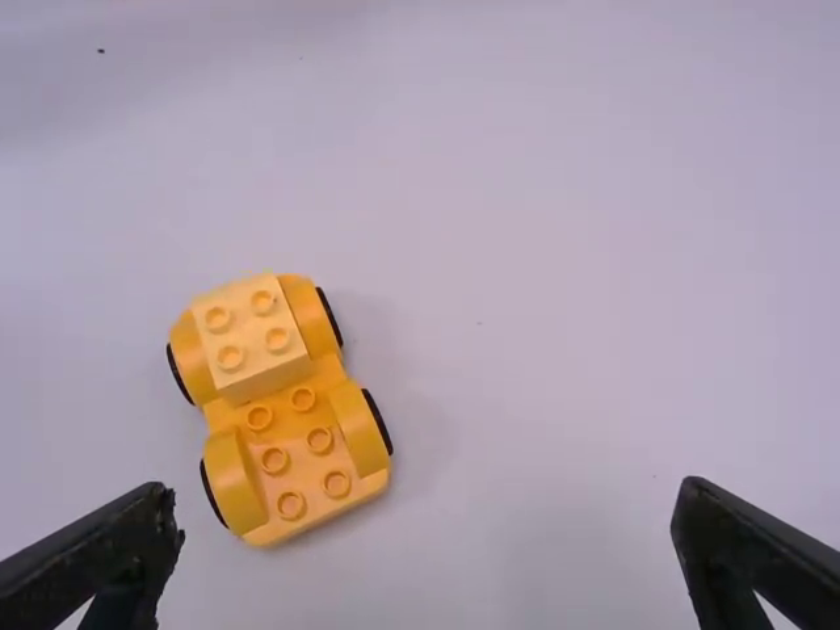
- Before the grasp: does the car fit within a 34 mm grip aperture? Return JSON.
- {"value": false}
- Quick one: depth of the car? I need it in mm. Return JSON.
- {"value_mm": 171}
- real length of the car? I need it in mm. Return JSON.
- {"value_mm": 88}
